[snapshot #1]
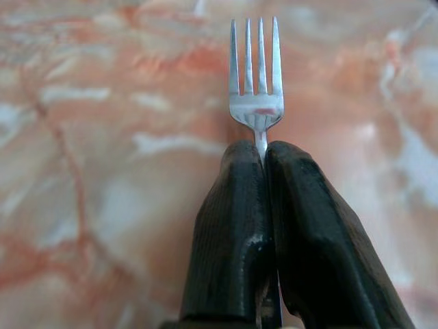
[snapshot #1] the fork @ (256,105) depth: 0.124 meters
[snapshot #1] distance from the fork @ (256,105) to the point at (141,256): 0.079 meters
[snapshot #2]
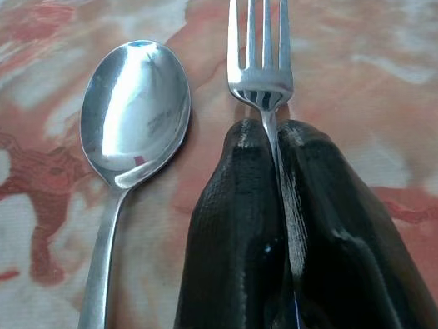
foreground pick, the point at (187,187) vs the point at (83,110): The point at (187,187)
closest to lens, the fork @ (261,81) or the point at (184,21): The fork @ (261,81)
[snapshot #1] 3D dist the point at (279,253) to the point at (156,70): 0.125 meters
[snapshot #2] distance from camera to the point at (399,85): 0.123 meters
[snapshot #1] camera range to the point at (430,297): 0.085 meters
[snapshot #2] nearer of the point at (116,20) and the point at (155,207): The point at (155,207)
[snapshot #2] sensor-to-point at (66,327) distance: 0.087 meters
